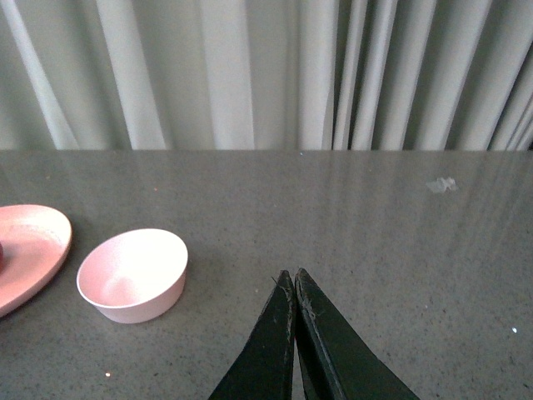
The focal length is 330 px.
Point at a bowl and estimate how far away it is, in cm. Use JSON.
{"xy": [132, 277], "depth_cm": 40.4}
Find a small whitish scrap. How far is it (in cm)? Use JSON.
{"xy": [437, 187], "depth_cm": 58.7}
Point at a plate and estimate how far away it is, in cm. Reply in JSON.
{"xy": [36, 232], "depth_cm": 47.4}
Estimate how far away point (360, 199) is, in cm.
55.3
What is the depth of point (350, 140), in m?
0.706
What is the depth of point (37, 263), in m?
0.424
